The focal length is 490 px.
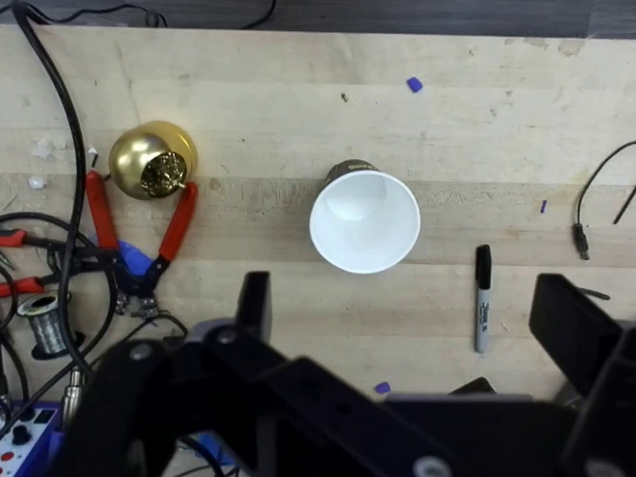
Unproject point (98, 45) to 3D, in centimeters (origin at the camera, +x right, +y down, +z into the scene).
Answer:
(-20.0, -17.6, 44.0)

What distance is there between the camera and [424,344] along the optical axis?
56.4 cm

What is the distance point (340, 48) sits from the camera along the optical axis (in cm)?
44.5

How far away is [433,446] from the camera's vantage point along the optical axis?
7.3 centimetres

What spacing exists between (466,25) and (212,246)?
1.06 metres

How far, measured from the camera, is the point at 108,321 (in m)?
0.52

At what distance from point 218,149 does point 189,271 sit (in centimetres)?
13.8

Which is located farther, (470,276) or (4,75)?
(470,276)

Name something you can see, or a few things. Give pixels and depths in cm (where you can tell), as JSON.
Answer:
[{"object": "bench", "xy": [283, 112], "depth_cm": 46.4}, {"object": "ball", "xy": [144, 156], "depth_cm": 41.4}, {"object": "pen", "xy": [481, 311], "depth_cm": 53.7}, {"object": "cup", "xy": [364, 232], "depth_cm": 46.9}, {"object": "black cable", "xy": [580, 240]}]

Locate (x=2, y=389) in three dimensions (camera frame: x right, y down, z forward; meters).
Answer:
(-0.358, 0.171, 0.547)

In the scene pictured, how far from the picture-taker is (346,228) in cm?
48.1

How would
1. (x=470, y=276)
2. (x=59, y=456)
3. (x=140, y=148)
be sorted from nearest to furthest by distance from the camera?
(x=59, y=456) → (x=140, y=148) → (x=470, y=276)

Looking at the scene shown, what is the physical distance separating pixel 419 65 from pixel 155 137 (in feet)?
0.81

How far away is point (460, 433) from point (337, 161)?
0.41 m

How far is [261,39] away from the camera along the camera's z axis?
44.1 cm

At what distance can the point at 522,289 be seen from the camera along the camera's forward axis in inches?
21.20

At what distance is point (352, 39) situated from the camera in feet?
1.45

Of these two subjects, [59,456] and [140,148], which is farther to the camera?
[140,148]
